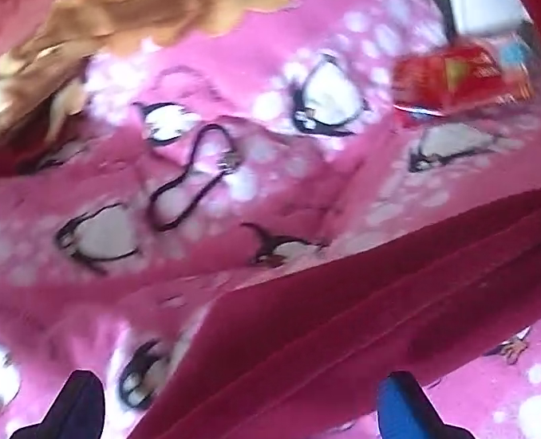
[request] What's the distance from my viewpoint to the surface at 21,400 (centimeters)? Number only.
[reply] 20.0
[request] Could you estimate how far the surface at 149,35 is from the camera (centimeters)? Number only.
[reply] 31.7
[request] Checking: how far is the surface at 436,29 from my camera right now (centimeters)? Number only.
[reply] 33.1
